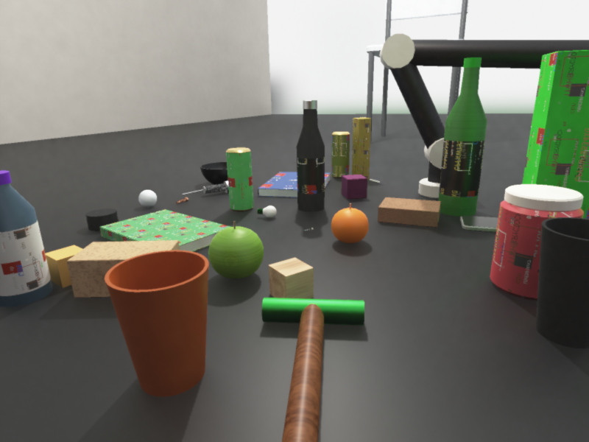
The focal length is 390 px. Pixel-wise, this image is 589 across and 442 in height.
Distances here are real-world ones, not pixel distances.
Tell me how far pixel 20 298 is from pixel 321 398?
1.304ft

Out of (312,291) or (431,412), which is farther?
(312,291)

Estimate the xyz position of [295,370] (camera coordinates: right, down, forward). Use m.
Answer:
(0.001, 0.125, 0.327)

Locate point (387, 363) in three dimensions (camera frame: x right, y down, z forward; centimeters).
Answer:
(8.7, 13.3, 36.7)

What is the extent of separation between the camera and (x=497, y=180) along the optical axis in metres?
1.107

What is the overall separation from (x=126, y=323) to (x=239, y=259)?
21.3cm

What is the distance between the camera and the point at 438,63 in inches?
33.26

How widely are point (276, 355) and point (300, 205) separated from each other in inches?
19.95

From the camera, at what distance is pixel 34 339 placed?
0.417 m

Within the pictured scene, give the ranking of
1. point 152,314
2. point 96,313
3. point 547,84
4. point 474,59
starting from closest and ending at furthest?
point 152,314
point 96,313
point 547,84
point 474,59

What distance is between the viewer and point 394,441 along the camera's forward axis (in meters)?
0.284

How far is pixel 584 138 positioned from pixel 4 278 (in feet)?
2.482

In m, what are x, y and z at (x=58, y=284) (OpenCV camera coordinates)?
(-0.323, 0.087, 0.537)

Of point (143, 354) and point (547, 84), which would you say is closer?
point (143, 354)

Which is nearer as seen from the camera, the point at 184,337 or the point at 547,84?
the point at 184,337

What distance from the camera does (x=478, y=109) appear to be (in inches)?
29.32

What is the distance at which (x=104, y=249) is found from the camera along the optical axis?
52.1 cm

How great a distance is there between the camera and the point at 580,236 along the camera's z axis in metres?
0.404

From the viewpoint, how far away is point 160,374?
32.2cm

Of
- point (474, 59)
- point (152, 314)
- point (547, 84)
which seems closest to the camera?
point (152, 314)

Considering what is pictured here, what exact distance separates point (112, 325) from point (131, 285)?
0.124m

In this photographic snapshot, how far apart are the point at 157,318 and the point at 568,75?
0.563 m

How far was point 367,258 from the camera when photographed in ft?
1.981
